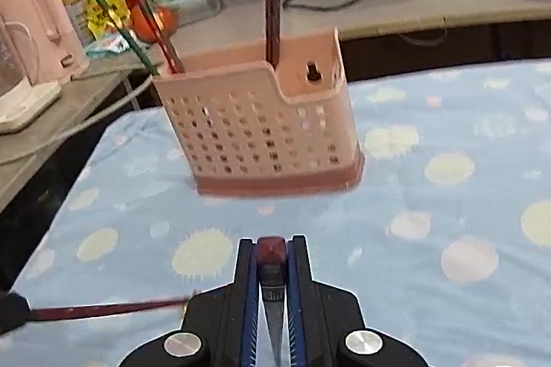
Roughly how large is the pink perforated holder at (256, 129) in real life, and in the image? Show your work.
Physical size ≈ 16.0 cm
Edge pixels: (244, 45), (274, 195)
Size in the image = sqrt((274 - 244)^2 + (195 - 45)^2) = 153 px
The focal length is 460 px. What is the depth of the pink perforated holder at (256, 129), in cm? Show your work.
Distance from the camera = focal length * physical size / size in the image = 460 * 16.0 / 153 = 48.1 cm
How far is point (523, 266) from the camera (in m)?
0.31
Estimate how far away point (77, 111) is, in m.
0.69
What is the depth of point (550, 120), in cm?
45.4
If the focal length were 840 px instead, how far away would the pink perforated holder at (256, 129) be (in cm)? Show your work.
Distance from the camera = focal length * physical size / size in the image = 840 * 16.0 / 153 = 87.8 cm
